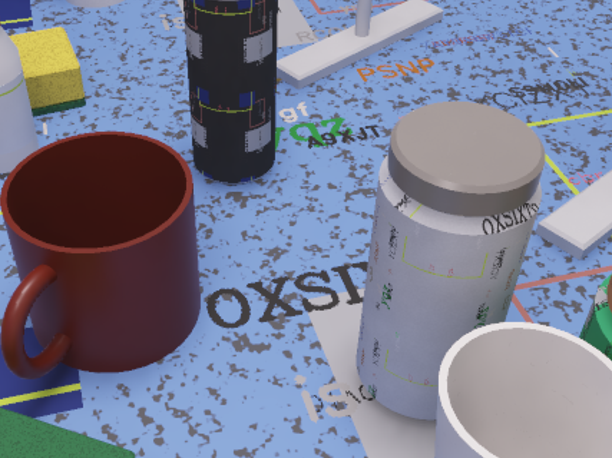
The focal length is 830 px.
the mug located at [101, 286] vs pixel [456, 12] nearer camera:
the mug located at [101, 286]
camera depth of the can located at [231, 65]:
46 cm
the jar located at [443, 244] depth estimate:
32 cm
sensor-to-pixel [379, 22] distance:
66 cm
